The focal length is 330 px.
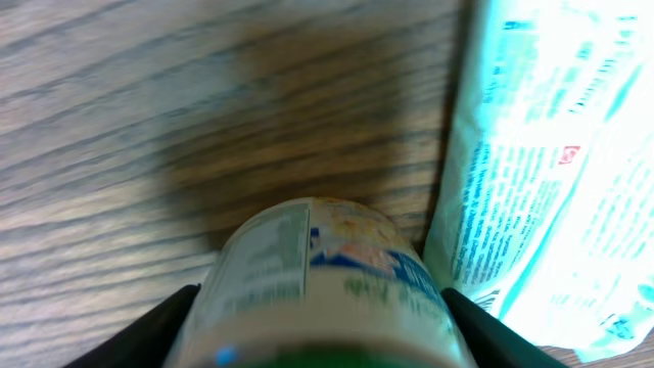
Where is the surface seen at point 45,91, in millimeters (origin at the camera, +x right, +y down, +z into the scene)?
(-72, -24, 85)

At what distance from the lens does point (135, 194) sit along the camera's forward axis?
0.323ft

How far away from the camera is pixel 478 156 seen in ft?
0.314

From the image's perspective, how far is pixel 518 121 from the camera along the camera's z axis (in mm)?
91

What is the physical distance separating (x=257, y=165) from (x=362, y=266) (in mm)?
45

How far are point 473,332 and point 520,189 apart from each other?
0.050 meters

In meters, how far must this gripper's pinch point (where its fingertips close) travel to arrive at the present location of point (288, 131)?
0.050

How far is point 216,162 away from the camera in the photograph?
0.317ft

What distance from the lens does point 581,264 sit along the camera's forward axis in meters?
0.116

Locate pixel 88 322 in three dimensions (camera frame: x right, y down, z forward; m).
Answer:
(-0.084, 0.050, 0.116)

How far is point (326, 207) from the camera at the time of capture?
0.320ft

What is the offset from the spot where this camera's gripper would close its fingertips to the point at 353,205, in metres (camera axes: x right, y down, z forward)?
(0.009, -0.028, 0.008)

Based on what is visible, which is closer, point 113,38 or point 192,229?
point 113,38

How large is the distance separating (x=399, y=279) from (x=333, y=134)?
4.5cm

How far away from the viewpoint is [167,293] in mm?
114

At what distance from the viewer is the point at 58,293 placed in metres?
0.110

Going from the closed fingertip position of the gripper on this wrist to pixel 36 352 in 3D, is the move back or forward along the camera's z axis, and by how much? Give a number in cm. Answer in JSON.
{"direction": "forward", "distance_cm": 2.5}

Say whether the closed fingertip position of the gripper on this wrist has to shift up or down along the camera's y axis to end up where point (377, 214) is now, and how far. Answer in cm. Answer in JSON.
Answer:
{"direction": "up", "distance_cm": 2.5}

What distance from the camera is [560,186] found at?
0.333 feet

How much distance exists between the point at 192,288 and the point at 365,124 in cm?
6.6

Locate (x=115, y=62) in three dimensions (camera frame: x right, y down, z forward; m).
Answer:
(-0.053, -0.031, 0.084)

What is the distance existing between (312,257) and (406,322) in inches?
0.92

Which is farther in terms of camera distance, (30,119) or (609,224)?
(609,224)

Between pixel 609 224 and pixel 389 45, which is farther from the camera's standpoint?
pixel 609 224

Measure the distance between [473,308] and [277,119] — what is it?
70mm
